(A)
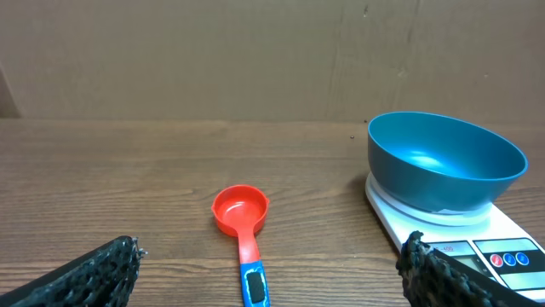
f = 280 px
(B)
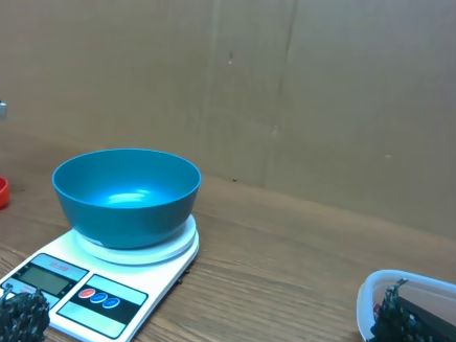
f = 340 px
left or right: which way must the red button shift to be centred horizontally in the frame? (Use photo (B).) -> right
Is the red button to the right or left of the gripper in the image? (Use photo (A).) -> right
